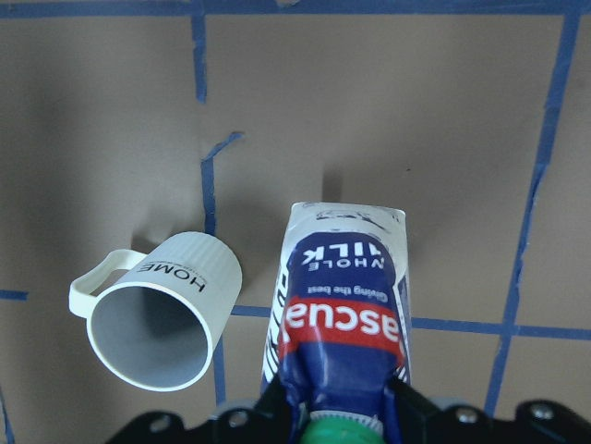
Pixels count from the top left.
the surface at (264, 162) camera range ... 32.3 cm.
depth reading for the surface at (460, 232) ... 32.4 cm.
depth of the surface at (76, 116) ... 32.6 cm.
